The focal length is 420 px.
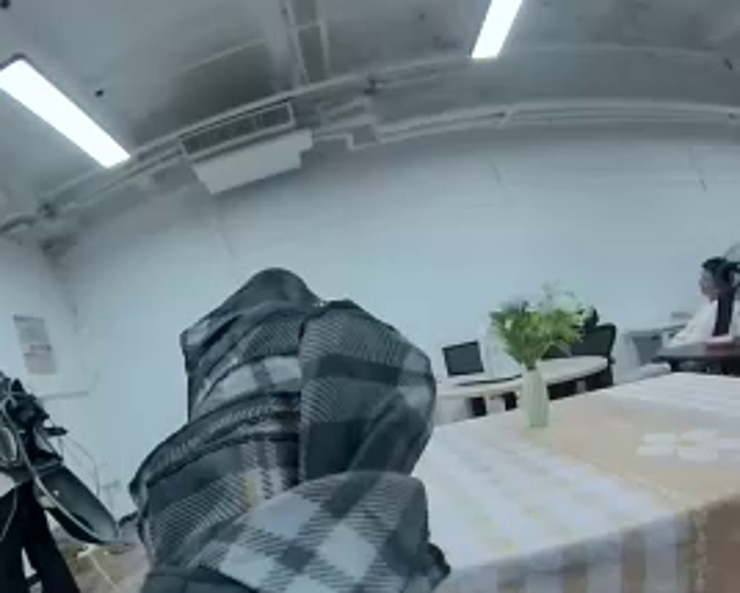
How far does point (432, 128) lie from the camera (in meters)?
4.230

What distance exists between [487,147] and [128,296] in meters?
4.113

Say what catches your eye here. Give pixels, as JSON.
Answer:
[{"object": "folded plaid umbrella", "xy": [271, 577]}]

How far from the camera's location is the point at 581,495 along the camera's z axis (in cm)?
54.0

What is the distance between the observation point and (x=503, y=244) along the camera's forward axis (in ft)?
15.036

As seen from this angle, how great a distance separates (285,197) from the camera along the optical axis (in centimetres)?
447.6

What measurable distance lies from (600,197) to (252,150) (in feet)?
11.861

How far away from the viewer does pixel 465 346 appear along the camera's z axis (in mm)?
2343

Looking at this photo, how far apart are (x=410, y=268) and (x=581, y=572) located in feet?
13.457

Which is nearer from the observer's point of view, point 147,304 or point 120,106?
point 120,106

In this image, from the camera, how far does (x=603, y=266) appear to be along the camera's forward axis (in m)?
4.617

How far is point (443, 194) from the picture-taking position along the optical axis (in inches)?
182.34

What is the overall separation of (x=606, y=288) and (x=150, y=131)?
185.69 inches

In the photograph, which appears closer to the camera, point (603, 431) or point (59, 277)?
point (603, 431)

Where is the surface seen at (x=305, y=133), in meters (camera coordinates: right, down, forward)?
(-0.516, -1.446, 3.846)

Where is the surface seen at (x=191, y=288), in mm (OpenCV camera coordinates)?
(-1810, -165, 4222)

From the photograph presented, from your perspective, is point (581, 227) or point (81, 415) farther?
point (581, 227)

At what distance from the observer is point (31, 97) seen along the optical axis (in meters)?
2.038
